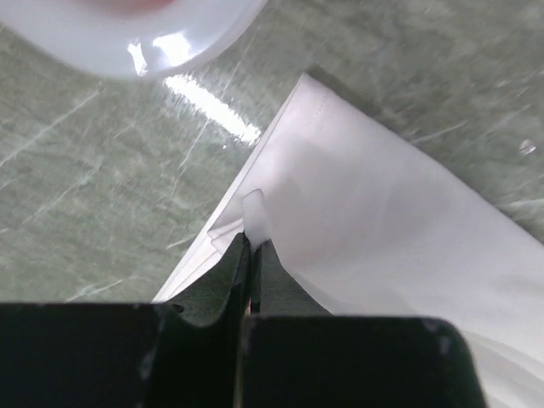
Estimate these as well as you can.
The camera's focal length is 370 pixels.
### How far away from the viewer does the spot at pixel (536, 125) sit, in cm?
~17.3 cm

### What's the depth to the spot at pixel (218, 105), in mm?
~192 mm

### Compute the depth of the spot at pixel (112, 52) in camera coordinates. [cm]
~8.1 cm

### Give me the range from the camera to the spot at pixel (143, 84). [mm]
~193 mm

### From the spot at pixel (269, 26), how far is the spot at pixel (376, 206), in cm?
~11.0 cm

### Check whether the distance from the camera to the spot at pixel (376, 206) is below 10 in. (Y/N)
Y

